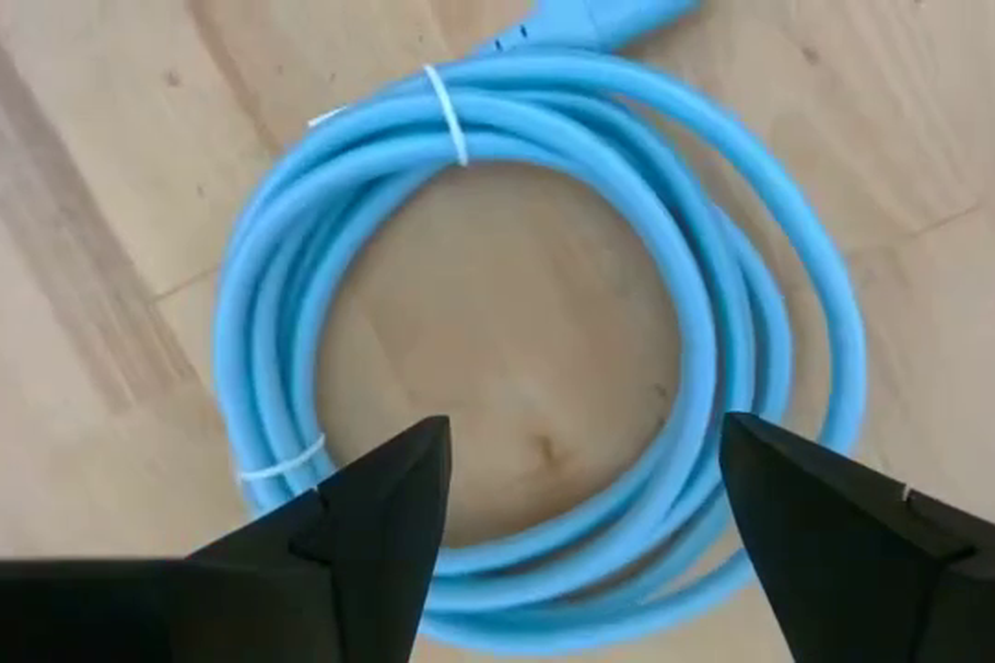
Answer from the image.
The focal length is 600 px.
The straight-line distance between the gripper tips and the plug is 0.08 m.
